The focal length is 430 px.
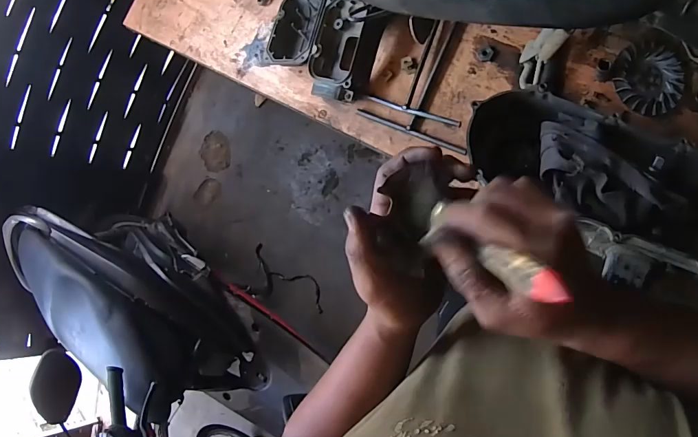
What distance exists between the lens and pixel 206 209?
1.794 metres

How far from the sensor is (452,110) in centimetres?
59.9

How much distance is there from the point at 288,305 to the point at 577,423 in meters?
1.348

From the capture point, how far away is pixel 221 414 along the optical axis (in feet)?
5.492

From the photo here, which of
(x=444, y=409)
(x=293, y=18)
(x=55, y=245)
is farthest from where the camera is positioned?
(x=55, y=245)

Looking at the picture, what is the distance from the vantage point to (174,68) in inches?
68.96

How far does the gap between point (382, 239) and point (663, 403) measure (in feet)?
0.735

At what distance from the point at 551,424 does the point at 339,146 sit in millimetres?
1357

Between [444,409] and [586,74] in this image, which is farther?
[586,74]

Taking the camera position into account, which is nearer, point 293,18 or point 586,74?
point 586,74

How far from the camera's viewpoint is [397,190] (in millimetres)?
295

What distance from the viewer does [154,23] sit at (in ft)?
3.013

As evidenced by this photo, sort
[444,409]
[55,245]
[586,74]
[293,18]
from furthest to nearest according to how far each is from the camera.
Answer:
1. [55,245]
2. [293,18]
3. [586,74]
4. [444,409]

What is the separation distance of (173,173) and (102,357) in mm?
1106

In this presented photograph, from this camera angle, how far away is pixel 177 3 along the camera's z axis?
89.0 cm

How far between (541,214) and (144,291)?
3.667ft

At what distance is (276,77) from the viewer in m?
0.727

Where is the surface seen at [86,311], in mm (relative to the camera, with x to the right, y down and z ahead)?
(-727, 280, 993)

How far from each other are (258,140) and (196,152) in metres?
0.359

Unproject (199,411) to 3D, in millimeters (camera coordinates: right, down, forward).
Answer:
(-704, 902, 1734)

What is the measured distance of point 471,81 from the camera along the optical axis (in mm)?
587

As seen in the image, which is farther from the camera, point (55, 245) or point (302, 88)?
point (55, 245)

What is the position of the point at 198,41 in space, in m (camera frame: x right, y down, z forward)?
(-0.340, -0.371, 0.829)
